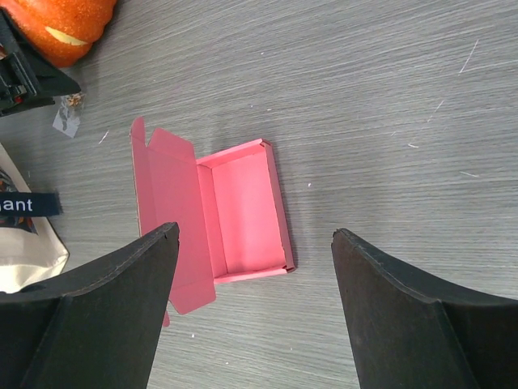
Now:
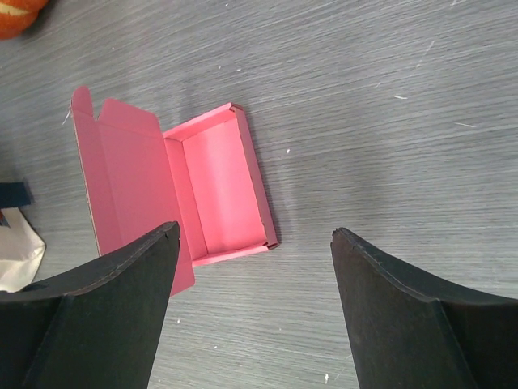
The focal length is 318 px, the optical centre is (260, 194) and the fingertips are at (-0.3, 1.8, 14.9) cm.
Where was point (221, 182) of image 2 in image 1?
[245, 208]
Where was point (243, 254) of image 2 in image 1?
[261, 276]
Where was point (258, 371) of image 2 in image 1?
out of view
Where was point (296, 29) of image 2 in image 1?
[323, 80]
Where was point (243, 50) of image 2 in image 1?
[274, 93]
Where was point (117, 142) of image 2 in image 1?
[162, 166]
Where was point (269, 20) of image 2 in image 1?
[299, 70]
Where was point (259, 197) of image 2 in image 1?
[281, 224]
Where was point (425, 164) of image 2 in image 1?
[432, 206]
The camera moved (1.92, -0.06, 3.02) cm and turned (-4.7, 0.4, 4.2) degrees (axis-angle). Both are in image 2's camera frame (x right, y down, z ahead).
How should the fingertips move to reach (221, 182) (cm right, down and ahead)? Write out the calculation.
Match in image 1: (245, 208)
Lens distortion: small
Corrected for the turn = (245, 208) rotated by (4.7, -0.4, -4.2) degrees = (243, 183)
Parallax in x = 243 - 221 = 22 px
Pixels from centre = 243 - 260 = -17 px
Depth = (focal length * move right - pixels from centre * move ahead) / parallax = (318 * 1.92 - (-17) * 3.02) / 22 = (610.56 - (-51.34)) / 22 = 661.9 / 22 = 30.1 cm
Right of the camera = (x - centre x) * depth / focal length = (221 - 260) * 30.1 / 318 = -3.7 cm
Down from the camera = (y - centre y) * depth / focal length = (182 - 194) * 30.1 / 318 = -1.1 cm
From the fingertips = (right, down, depth) - fingertips = (-3.7, -1.1, 30.1) - (-0.3, 1.8, 14.9) = (-3.4, -2.9, 15.2) cm
Between the fingers? no
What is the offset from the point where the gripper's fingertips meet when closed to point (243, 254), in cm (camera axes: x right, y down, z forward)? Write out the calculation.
Match in image 1: (261, 276)
Lens distortion: small
Corrected for the turn = (261, 276) rotated by (4.7, -0.4, -4.2) degrees = (264, 249)
Parallax in x = 264 - 243 = 21 px
Pixels from centre = 264 - 260 = 4 px
Depth = (focal length * move right - pixels from centre * move ahead) / parallax = (318 * 1.92 - 4 * 3.02) / 21 = (610.56 - 12.08) / 21 = 598.48 / 21 = 28.5 cm
Right of the camera = (x - centre x) * depth / focal length = (243 - 260) * 28.5 / 318 = -1.5 cm
Down from the camera = (y - centre y) * depth / focal length = (254 - 194) * 28.5 / 318 = 5.4 cm
From the fingertips = (right, down, depth) - fingertips = (-1.5, 5.4, 28.5) - (-0.3, 1.8, 14.9) = (-1.2, 3.6, 13.6) cm
Between the fingers? no
